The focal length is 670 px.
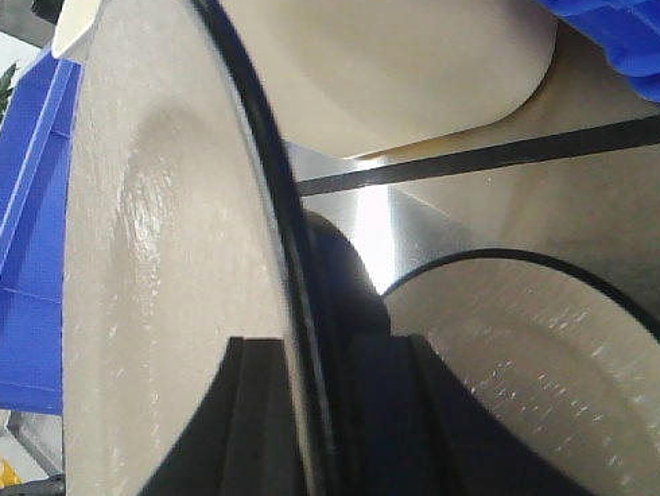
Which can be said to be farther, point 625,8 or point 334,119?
point 334,119

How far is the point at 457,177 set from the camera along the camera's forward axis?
0.423m

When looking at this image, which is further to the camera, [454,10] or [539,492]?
[454,10]

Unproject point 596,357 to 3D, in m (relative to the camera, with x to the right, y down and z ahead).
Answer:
(0.111, 0.046, 0.284)

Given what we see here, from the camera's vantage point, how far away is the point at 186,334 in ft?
0.681

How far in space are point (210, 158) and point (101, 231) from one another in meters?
0.089

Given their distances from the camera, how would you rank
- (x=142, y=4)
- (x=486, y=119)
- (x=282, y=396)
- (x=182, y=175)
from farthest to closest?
(x=486, y=119) > (x=182, y=175) > (x=142, y=4) > (x=282, y=396)

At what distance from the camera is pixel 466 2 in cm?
33.0

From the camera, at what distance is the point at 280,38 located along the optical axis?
0.349 meters

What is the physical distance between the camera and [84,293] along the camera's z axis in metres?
0.247

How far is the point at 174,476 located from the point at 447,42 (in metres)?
0.310

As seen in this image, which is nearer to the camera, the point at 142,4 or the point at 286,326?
the point at 286,326

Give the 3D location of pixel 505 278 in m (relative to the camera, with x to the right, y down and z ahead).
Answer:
(0.085, 0.015, 0.325)

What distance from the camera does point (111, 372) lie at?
241 millimetres

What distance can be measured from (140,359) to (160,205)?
57 millimetres

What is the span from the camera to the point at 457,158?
16.84 inches

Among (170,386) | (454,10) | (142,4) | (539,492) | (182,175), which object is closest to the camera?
(539,492)

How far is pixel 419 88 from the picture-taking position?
0.386m

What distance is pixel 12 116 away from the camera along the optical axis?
3.279 ft

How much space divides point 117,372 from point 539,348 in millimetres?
186

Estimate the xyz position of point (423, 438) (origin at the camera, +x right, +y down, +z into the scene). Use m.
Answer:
(0.012, 0.024, 0.087)

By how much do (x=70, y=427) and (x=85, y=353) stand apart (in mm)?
27

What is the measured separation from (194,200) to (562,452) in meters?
0.202
